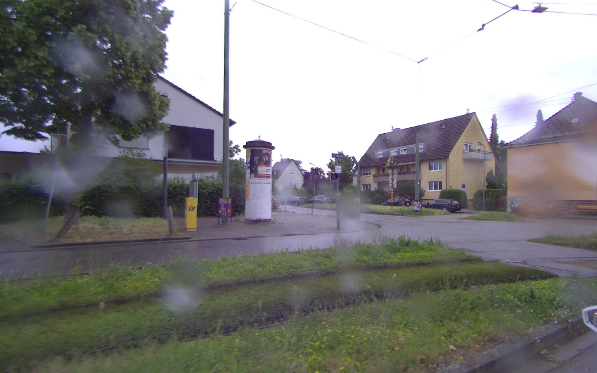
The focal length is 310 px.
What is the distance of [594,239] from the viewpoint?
904 centimetres

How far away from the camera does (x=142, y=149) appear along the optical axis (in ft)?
69.7

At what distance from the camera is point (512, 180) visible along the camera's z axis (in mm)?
31932

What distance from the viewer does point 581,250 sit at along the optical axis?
27.1 feet

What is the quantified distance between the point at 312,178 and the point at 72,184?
47.5 metres

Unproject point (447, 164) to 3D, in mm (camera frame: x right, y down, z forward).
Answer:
(20186, -3209, 42210)

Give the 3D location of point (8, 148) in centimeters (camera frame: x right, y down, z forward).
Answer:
(-1612, -212, 1688)

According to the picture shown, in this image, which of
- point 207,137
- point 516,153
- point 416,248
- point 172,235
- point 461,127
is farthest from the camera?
point 461,127

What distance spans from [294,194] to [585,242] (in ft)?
176

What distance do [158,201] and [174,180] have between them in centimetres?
146

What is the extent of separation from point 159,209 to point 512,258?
16.5m

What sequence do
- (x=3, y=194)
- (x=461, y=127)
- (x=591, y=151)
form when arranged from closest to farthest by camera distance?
(x=3, y=194) → (x=591, y=151) → (x=461, y=127)

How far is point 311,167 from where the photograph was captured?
189 feet

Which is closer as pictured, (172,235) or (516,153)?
(172,235)

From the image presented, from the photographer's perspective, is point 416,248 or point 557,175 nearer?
point 416,248

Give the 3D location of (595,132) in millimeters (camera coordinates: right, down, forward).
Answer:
(25501, -4654, 26471)

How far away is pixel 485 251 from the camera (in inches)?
318

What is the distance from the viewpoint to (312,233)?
474 inches

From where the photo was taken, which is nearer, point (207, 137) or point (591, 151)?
point (207, 137)

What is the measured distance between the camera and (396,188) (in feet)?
140

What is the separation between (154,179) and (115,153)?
17.9 ft

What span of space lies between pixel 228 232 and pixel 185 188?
298 inches

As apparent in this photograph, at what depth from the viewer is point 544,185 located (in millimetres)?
29672
